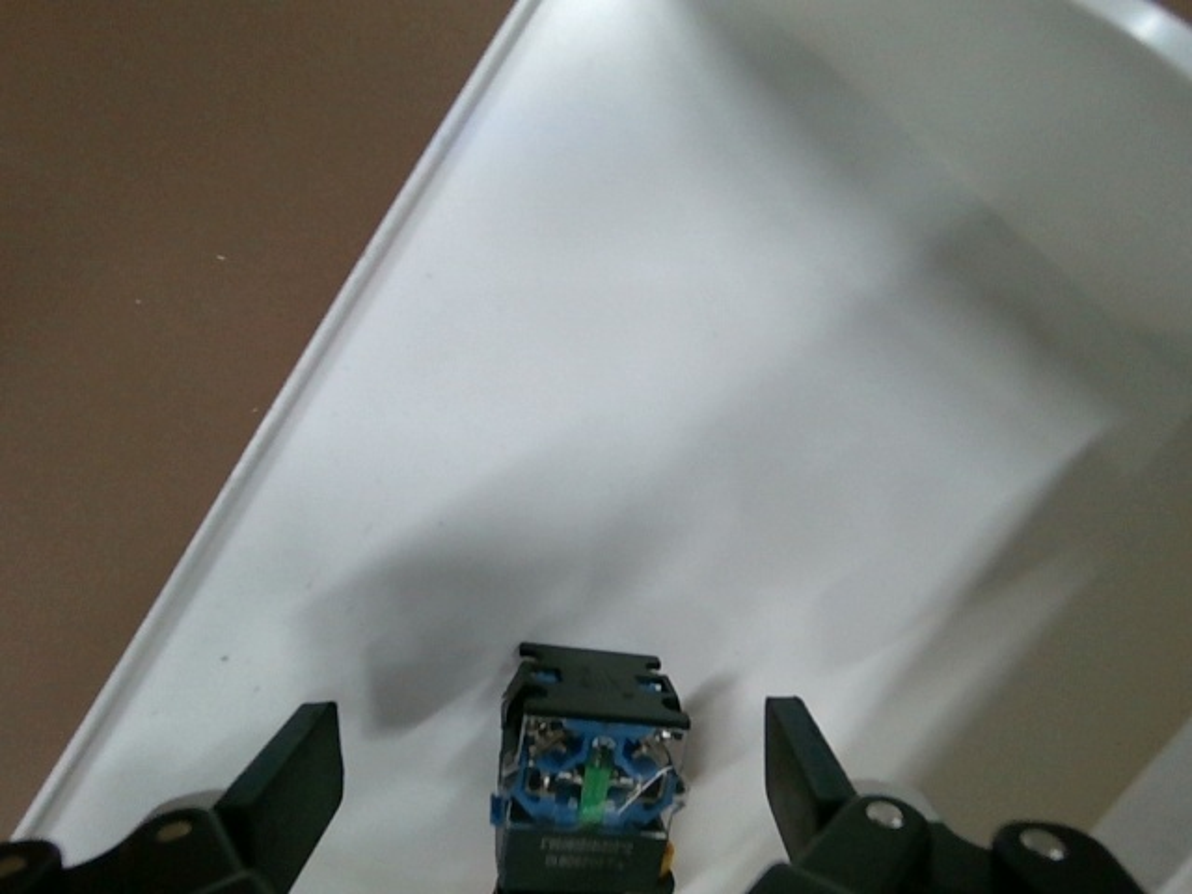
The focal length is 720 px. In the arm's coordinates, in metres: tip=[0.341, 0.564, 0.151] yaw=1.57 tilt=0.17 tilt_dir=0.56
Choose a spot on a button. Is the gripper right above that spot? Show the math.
Button: pixel (555, 792)
Going straight down, the gripper lands at: (553, 712)
Offset right in the picture ≈ -0.001 m
Offset up in the picture ≈ 0.000 m
Picture right, in the arm's axes = (cos(yaw), sin(yaw)) = (cos(1.57), sin(1.57)) = (0.001, 1.000)
Picture up, in the arm's axes = (-sin(yaw), cos(yaw)) = (-1.000, 0.001)
Move = offset right × picture right + offset up × picture up = -0.001 × (0.001, 1.000) + 0.000 × (-1.000, 0.001) = (0.000, -0.001) m
Target = tip + move = (0.341, 0.564) + (0.000, -0.001) = (0.341, 0.563) m
Length of the move = √(0.000² + (-0.001)²) = 0.001 m
Lined up (within 0.02 m)? 0.001 < 0.02, so yes
